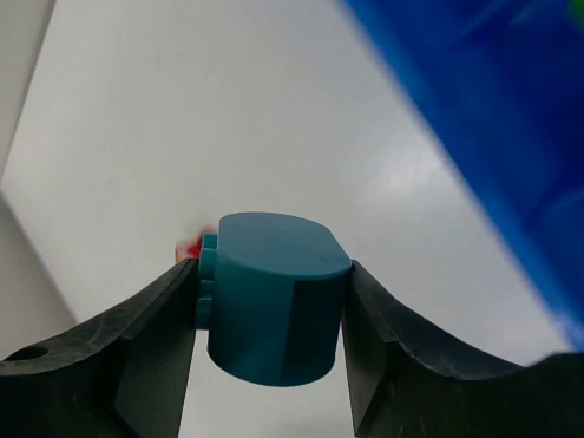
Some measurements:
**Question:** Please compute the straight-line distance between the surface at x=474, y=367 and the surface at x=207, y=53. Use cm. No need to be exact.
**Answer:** 36 cm

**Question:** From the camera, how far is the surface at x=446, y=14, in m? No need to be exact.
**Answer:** 0.24 m

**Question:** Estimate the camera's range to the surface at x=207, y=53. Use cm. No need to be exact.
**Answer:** 37 cm

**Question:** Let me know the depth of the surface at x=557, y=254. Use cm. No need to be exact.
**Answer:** 20 cm

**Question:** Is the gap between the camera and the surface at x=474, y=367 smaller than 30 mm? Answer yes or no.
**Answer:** no

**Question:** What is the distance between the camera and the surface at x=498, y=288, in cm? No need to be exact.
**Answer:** 29 cm

